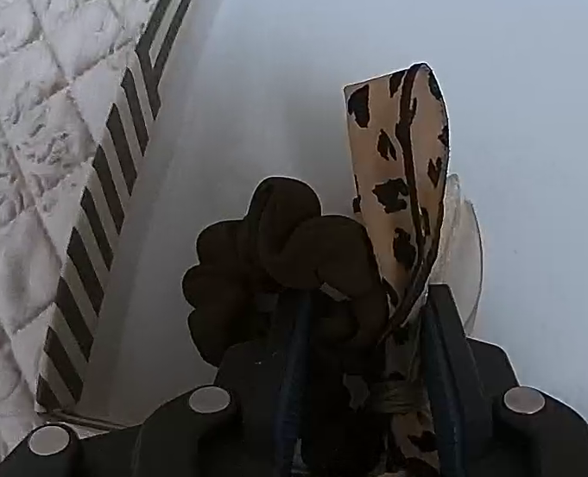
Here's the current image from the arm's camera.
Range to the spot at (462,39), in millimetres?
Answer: 171 millimeters
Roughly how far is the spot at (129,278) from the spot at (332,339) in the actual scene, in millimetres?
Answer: 64 millimeters
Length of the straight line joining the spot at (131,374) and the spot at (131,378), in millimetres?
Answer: 1 millimeter
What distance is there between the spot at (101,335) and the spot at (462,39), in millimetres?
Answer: 151 millimeters
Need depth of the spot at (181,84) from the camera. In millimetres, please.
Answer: 164 millimeters
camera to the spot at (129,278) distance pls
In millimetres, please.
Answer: 147 millimeters
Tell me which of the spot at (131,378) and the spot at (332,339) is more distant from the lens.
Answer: the spot at (131,378)
